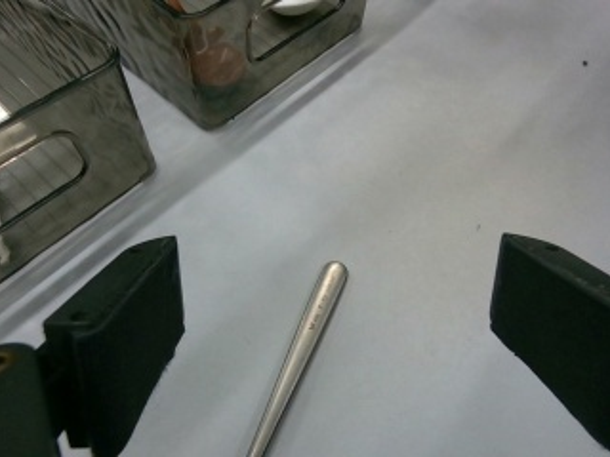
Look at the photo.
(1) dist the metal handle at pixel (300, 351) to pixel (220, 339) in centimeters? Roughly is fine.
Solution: 4
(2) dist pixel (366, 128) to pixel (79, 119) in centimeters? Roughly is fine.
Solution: 16
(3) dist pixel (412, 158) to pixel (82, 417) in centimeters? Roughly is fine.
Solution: 22
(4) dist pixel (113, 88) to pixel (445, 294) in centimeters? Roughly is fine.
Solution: 18
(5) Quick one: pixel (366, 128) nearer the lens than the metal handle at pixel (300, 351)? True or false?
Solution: False
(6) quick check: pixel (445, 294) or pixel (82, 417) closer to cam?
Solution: pixel (82, 417)
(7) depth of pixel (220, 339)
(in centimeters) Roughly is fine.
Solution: 19
